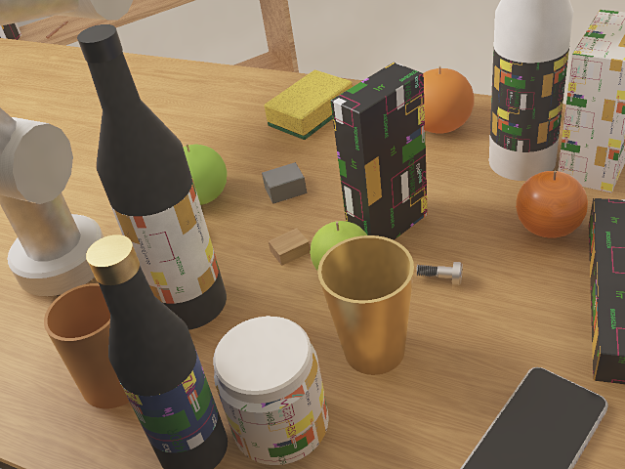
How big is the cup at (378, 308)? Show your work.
Real size ≈ 12.1 cm
Edges: (355, 237), (397, 364)
Size in the image = √((397 − 355)² + (364 − 237)²) = 134 px
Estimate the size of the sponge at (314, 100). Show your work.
Real size ≈ 11.8 cm
Edges: (274, 128), (346, 79)
Size in the image = √((346 − 274)² + (128 − 79)²) = 87 px
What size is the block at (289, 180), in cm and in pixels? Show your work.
Real size ≈ 4.6 cm
Edges: (266, 188), (303, 176)
Size in the image = √((303 − 266)² + (188 − 176)²) = 39 px
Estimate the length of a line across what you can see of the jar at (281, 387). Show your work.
Real size ≈ 7.9 cm
Edges: (221, 400), (321, 380)
Size in the image = √((321 − 221)² + (400 − 380)²) = 102 px
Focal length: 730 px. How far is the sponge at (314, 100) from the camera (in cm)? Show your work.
Depth = focal length × real size / size in the image = 730 × 11.8 / 87 = 99.0 cm
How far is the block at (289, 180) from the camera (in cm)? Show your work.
Depth = focal length × real size / size in the image = 730 × 4.6 / 39 = 86.1 cm
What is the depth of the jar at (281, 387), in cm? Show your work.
Depth = focal length × real size / size in the image = 730 × 7.9 / 102 = 56.5 cm
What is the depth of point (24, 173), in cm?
68.4
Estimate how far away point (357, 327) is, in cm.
60.0
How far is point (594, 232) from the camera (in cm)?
70.0
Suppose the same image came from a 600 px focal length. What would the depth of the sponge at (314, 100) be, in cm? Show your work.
Depth = focal length × real size / size in the image = 600 × 11.8 / 87 = 81.4 cm
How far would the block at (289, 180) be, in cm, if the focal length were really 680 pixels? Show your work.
Depth = focal length × real size / size in the image = 680 × 4.6 / 39 = 80.2 cm
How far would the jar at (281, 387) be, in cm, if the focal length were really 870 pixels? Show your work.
Depth = focal length × real size / size in the image = 870 × 7.9 / 102 = 67.4 cm
